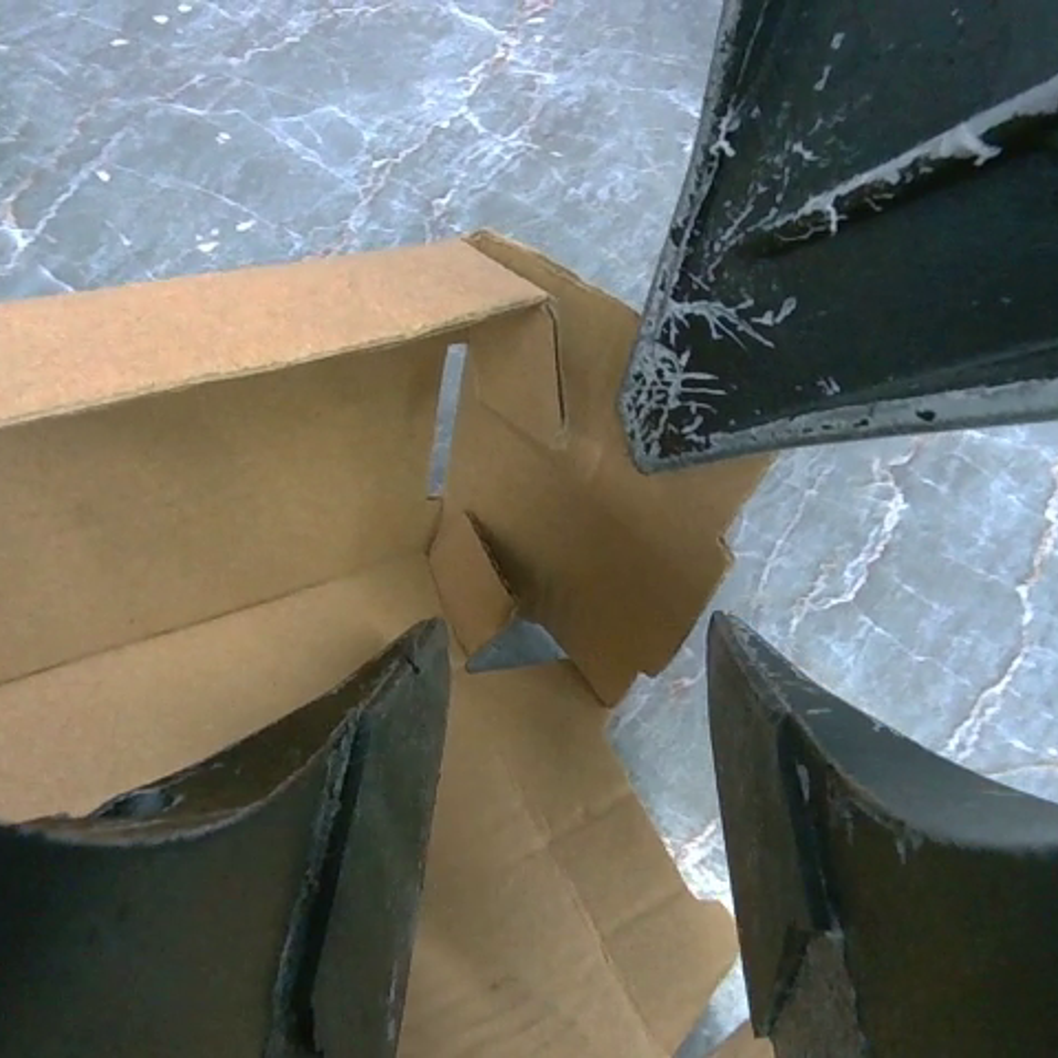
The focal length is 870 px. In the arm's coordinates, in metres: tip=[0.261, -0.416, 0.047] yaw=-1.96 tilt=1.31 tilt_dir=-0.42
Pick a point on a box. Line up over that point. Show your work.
Box: pixel (157, 516)
Going straight down, the gripper lands at: (565, 669)
Error right in the picture: about -0.068 m
Error up in the picture: about 0.014 m
Picture right, in the arm's axes = (cos(yaw), sin(yaw)) = (cos(-1.96), sin(-1.96)) = (-0.379, -0.925)
Picture up, in the arm's axes = (-sin(yaw), cos(yaw)) = (0.925, -0.379)
Move = error right * picture right + error up * picture up = -0.068 * (-0.379, -0.925) + 0.014 * (0.925, -0.379) = (0.039, 0.058) m
Target = tip + move = (0.261, -0.416) + (0.039, 0.058) = (0.300, -0.358) m
Length of the move = sqrt(0.039^2 + 0.058^2) = 0.070 m
Lined up already (within 0.02 m)? 0.070 >= 0.02, so no
